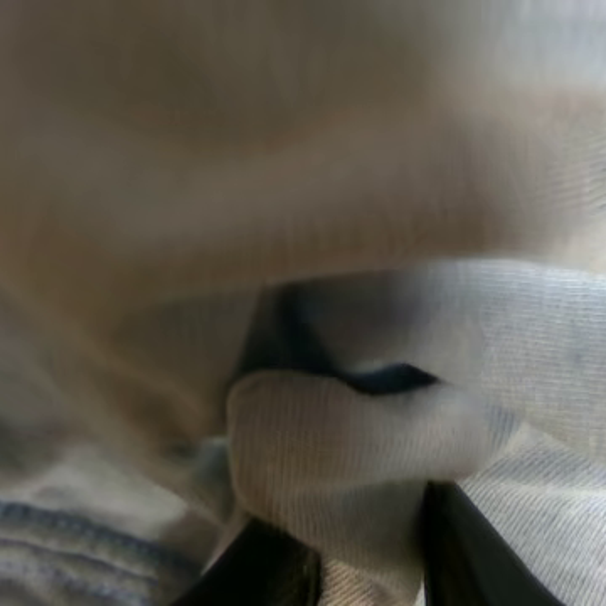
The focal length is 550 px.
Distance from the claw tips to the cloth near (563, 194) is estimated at 2 inches.
